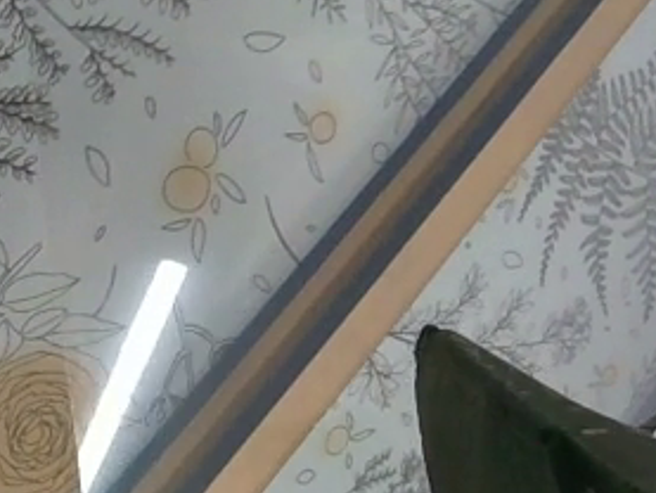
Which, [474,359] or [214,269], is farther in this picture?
[214,269]

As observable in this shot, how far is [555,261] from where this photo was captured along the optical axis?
1.044 feet

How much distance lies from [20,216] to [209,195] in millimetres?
48

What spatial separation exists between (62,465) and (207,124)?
0.278 feet

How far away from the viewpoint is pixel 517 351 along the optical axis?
0.316 meters

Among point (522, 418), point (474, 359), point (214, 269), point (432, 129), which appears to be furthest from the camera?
point (432, 129)

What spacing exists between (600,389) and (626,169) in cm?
8.2

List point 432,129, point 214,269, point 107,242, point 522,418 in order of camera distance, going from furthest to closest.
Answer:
point 432,129 → point 214,269 → point 107,242 → point 522,418

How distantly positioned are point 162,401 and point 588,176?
16.9 centimetres

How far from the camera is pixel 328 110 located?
0.772 ft

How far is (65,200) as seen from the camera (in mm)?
190

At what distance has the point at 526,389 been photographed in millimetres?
121

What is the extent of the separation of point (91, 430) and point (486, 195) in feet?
0.389

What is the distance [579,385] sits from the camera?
34.7 cm

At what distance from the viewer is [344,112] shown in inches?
9.43

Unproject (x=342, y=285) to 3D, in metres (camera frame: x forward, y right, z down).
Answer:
(0.236, 0.003, 0.010)

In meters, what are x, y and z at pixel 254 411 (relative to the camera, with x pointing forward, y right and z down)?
(0.220, -0.018, 0.039)

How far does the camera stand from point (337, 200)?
24.5cm

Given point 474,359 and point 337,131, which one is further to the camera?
point 337,131

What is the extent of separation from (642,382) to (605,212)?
0.270 ft

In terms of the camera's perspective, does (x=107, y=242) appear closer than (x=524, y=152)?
Yes

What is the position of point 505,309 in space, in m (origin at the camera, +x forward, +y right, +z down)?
(0.306, 0.055, 0.020)

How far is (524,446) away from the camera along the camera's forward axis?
0.109m
